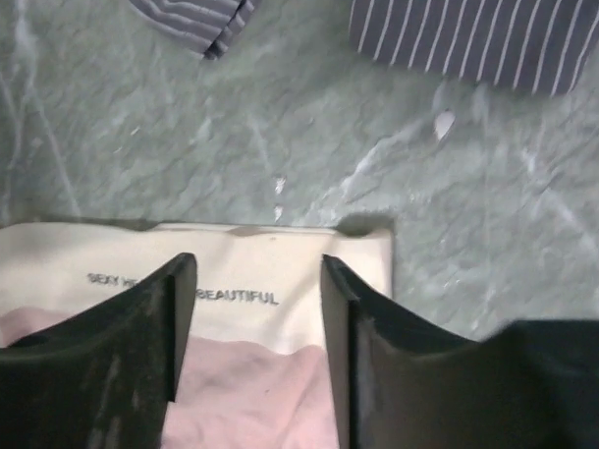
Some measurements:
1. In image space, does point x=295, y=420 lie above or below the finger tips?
below
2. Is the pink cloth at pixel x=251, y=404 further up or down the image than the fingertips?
down
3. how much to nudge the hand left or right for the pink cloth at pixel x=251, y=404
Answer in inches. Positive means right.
-0.4
